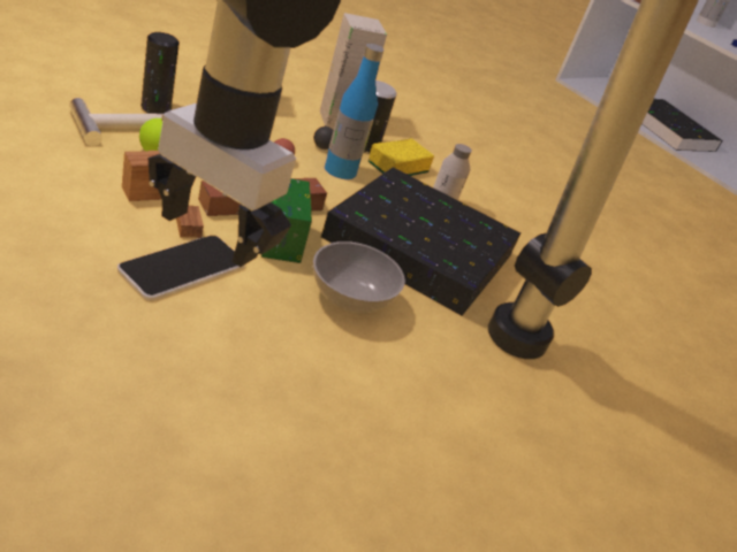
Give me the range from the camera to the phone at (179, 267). 96.3 cm
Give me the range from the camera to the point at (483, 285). 109.6 cm
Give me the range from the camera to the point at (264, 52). 46.5 cm
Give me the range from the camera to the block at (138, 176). 104.3 cm
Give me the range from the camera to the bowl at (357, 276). 105.2 cm
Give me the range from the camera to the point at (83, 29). 148.4 cm
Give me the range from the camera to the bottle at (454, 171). 124.8 cm
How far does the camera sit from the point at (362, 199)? 114.6 cm
